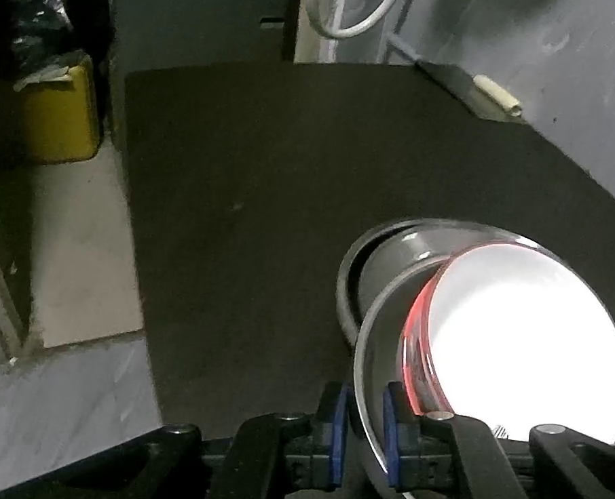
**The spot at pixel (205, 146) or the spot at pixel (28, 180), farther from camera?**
Between the spot at pixel (205, 146) and the spot at pixel (28, 180), the greater distance from the camera belongs to the spot at pixel (28, 180).

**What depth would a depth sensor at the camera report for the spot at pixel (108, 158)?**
The spot at pixel (108, 158) lies at roughly 5.9 feet from the camera.

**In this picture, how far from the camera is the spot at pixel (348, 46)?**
From the lens, the spot at pixel (348, 46) is about 3.0 feet away.

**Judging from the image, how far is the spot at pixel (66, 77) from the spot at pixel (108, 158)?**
The distance separating the spot at pixel (66, 77) and the spot at pixel (108, 158) is roughly 1.2 feet.

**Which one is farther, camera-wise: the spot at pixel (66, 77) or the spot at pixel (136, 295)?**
As for the spot at pixel (66, 77) and the spot at pixel (136, 295), the farther away is the spot at pixel (66, 77).

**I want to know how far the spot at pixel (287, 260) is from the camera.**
The spot at pixel (287, 260) appears at a camera distance of 1.2 feet.

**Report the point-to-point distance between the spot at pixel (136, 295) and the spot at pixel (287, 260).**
A string stretched from the spot at pixel (136, 295) to the spot at pixel (287, 260) would measure 3.5 feet.

